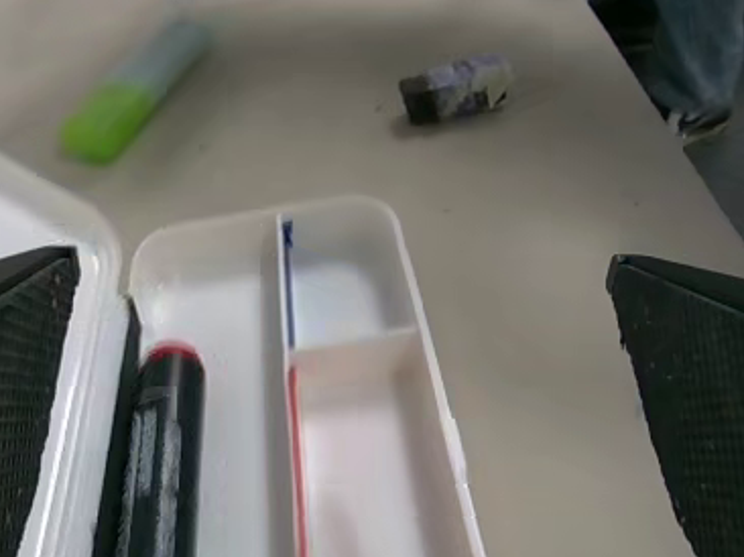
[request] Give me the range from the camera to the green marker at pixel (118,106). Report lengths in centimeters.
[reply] 31.3
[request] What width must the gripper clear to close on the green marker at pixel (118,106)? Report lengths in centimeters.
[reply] 2.2
